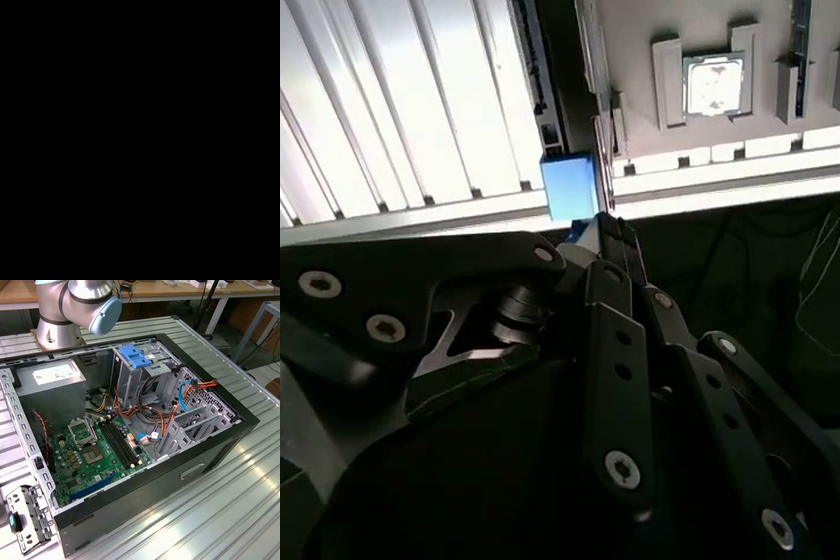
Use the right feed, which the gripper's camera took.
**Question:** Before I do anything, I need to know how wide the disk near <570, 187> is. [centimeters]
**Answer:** 2.0 cm

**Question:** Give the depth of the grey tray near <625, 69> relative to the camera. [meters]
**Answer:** 0.298 m

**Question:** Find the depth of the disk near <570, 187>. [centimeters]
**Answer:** 18.5 cm

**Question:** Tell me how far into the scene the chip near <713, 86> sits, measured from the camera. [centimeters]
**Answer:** 29.0 cm

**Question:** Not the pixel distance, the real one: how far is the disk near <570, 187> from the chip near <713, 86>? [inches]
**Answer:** 6.4 in

